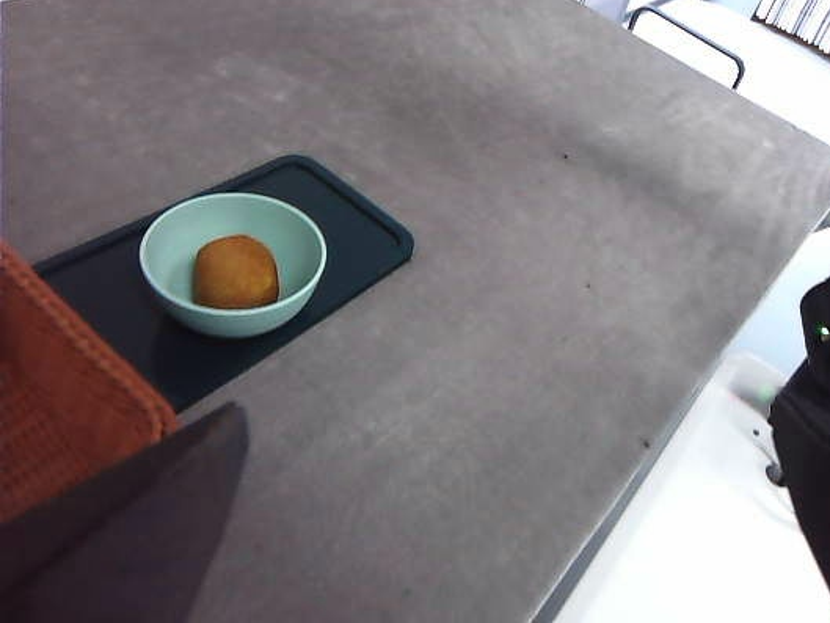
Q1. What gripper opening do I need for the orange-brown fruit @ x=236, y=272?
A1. Maybe 57 millimeters.

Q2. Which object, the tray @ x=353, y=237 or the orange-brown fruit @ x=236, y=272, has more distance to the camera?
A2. The tray is deeper.

